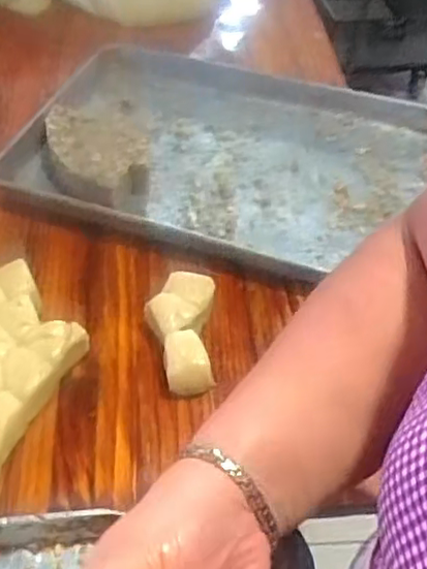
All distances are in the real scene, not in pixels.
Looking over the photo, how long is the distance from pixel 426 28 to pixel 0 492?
219.9cm

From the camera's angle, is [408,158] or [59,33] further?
[59,33]

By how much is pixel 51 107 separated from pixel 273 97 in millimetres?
361

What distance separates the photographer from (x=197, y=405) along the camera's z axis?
0.72 m

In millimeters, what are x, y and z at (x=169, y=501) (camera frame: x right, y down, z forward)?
(-21, 101, 312)

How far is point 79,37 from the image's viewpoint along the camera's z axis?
4.301 ft

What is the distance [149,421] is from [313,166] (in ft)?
1.57

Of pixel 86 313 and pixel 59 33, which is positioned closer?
pixel 86 313

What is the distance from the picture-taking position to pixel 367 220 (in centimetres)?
90.2

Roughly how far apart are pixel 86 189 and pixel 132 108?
0.25 m

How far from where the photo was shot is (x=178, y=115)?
42.36 inches

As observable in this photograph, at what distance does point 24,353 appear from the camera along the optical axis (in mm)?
695

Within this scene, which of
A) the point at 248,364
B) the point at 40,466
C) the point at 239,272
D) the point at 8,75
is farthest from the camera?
the point at 8,75

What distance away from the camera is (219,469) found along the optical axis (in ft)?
1.05

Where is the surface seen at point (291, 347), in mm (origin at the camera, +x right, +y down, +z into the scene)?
(44, 36, 376)

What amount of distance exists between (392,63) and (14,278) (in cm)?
196.7

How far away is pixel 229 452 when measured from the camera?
1.098 feet

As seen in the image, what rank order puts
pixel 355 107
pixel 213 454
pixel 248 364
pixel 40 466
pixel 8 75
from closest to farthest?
1. pixel 213 454
2. pixel 40 466
3. pixel 248 364
4. pixel 355 107
5. pixel 8 75

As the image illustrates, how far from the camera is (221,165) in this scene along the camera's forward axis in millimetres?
992

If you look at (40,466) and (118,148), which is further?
(118,148)

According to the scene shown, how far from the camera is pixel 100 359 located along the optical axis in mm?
756

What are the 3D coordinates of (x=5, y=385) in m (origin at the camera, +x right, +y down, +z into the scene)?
(-0.210, 0.102, 0.671)

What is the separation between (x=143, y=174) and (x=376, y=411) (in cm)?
63.9
